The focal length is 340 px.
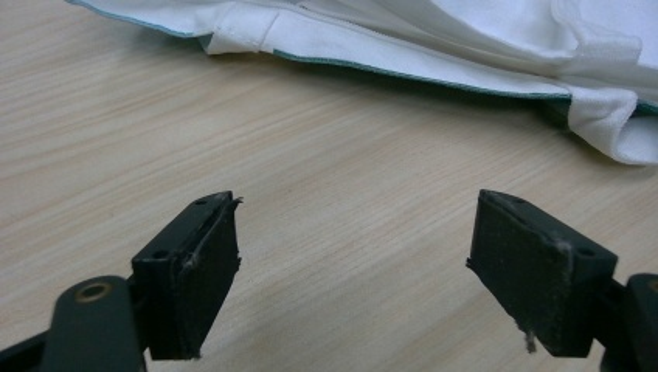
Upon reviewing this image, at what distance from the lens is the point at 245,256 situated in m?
0.132

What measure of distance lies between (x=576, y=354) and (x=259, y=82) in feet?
0.572

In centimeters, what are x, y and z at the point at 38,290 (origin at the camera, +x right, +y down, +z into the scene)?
(-10.7, 3.8, 12.3)

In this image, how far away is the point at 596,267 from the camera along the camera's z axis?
0.065 meters

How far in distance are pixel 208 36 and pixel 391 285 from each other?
17.4 cm

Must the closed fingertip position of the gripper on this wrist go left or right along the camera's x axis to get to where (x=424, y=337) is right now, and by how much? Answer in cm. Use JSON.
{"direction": "right", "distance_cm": 2.4}

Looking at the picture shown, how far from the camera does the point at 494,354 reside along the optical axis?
116 millimetres

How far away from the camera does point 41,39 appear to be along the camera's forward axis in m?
0.204

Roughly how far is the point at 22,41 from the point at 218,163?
0.526 ft

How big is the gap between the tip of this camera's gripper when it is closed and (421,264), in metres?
0.040

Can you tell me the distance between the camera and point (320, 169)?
0.156 m

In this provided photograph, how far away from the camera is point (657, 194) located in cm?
15.2

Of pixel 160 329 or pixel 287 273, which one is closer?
pixel 160 329

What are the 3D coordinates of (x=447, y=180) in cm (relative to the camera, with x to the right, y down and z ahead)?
(5.4, -0.3, 15.4)

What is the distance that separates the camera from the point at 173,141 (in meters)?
0.163

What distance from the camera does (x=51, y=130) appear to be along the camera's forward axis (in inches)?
6.51

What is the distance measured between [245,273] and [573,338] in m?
0.101

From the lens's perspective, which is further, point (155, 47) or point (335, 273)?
point (155, 47)

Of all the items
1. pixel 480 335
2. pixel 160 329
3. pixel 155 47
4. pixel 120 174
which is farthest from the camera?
pixel 155 47

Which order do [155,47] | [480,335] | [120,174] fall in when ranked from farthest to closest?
[155,47] → [120,174] → [480,335]

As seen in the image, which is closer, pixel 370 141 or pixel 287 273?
pixel 287 273

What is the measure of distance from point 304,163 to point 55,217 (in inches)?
4.22

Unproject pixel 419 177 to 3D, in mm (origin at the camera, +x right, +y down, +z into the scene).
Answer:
(41, -4, 155)

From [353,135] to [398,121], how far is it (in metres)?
0.026

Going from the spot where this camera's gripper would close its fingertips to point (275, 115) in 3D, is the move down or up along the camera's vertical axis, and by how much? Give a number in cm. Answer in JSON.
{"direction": "up", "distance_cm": 4.4}

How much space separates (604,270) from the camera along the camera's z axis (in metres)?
0.065

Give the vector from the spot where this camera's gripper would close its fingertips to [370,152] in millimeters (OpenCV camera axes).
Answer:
(10, -24, 48)
